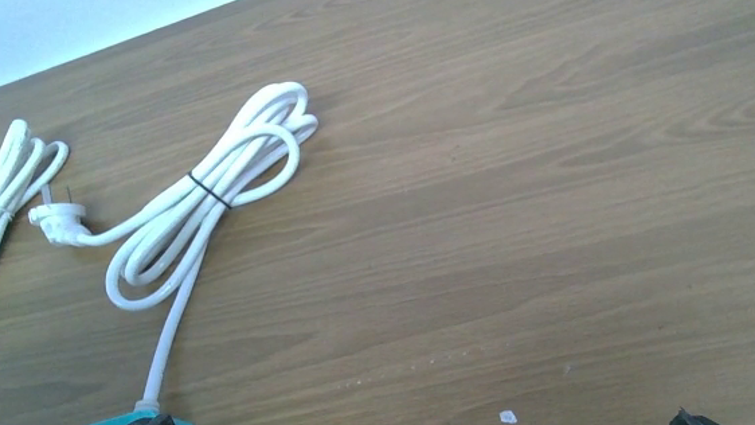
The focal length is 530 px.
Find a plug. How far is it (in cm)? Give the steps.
Location: (58, 218)
Edge pixels: (48, 241), (70, 203)
Size in pixels = sqrt((70 - 48)^2 + (241 - 203)^2) = 44 px
Physical size ≈ 3.1 cm
Distance = focal length * physical size / size in pixels = 530 * 3.1 / 44 = 37.3 cm
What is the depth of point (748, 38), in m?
0.303
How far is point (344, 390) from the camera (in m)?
0.263
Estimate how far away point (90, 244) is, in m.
0.354
